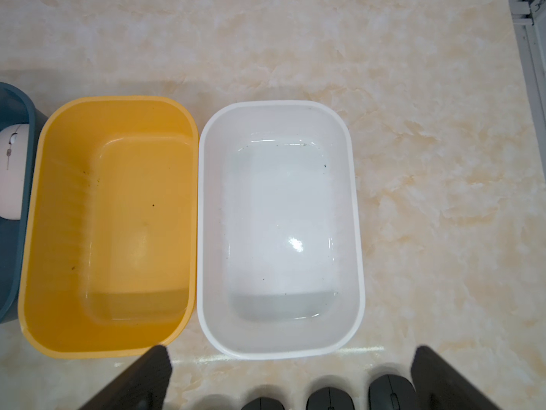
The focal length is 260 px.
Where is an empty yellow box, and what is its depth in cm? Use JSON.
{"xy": [34, 245], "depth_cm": 24.7}
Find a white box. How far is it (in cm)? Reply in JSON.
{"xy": [357, 237], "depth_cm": 25.9}
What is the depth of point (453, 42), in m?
0.378
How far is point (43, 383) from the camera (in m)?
0.286
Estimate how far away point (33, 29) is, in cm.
35.5
